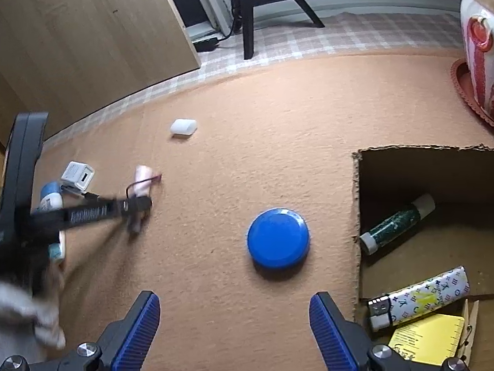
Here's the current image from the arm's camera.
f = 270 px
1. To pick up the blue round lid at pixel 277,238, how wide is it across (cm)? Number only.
4.7
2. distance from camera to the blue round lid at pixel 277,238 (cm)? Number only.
20.4
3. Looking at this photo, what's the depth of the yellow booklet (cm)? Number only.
13.3
